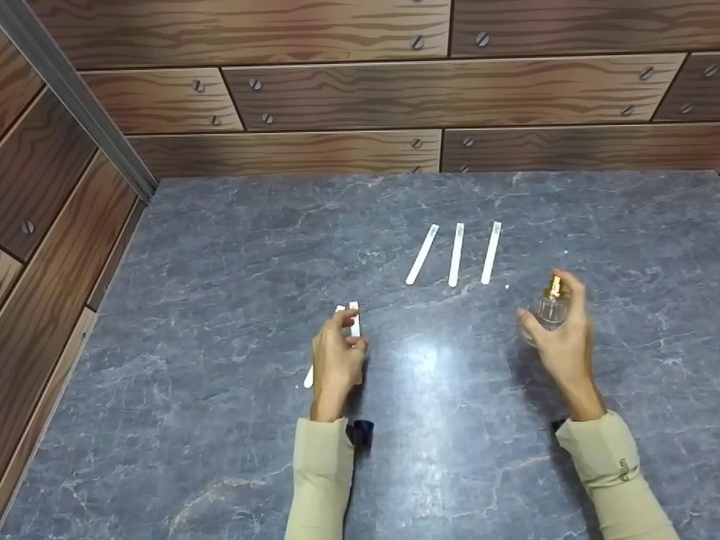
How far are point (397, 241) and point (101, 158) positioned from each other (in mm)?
550

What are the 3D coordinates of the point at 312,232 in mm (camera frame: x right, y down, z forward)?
(-84, -69, 742)

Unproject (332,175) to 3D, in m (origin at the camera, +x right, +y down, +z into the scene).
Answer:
(-0.054, -0.188, 0.811)

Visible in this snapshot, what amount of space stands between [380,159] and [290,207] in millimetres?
193

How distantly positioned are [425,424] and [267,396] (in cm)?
22.6

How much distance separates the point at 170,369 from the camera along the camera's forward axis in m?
0.638

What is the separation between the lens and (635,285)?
620 millimetres

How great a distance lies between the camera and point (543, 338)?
0.467 meters

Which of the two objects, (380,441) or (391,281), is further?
(391,281)

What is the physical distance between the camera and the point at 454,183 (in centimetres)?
76.9

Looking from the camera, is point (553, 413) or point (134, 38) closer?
point (553, 413)

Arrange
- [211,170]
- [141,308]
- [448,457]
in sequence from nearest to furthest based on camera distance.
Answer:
1. [448,457]
2. [141,308]
3. [211,170]

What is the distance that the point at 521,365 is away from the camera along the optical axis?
0.575m

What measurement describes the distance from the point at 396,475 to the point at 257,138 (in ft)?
1.985

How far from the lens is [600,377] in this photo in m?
0.555

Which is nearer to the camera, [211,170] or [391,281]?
[391,281]

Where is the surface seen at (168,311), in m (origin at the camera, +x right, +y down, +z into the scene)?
(-0.311, 0.067, 0.696)

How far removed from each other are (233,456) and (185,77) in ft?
1.885

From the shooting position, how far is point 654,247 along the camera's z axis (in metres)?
0.652

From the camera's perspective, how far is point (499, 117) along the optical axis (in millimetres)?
673

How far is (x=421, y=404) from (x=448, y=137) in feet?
1.508

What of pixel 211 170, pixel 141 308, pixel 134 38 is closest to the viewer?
pixel 134 38

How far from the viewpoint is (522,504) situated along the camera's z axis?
1.603 ft
